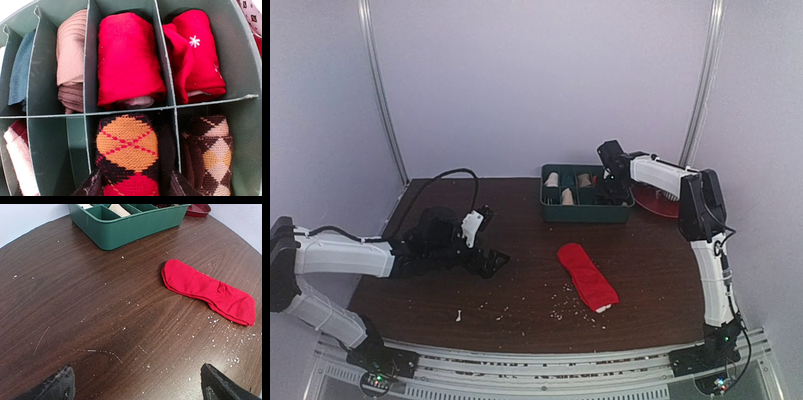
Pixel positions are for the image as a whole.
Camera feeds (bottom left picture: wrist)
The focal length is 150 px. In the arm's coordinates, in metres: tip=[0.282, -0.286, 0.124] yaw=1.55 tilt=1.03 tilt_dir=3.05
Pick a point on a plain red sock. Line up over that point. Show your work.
Plain red sock: pixel (206, 290)
Going straight down, the gripper lands at: (128, 380)
Offset right in the image ≈ 0.148 m
Offset up in the image ≈ 0.157 m
Image right, in the arm's axes = (cos(yaw), sin(yaw)) = (cos(1.55), sin(1.55)) = (0.021, 1.000)
Image up, in the arm's axes = (-sin(yaw), cos(yaw)) = (-1.000, 0.021)
Move = offset right × image right + offset up × image up = 0.148 × (0.021, 1.000) + 0.157 × (-1.000, 0.021) = (-0.154, 0.151) m
Target = tip + move = (0.282, -0.286) + (-0.154, 0.151) = (0.128, -0.135) m
Length of the move = √((-0.154)² + 0.151²) = 0.216 m
Lined up before the move (within 0.02 m)? 0.216 ≥ 0.02, so no
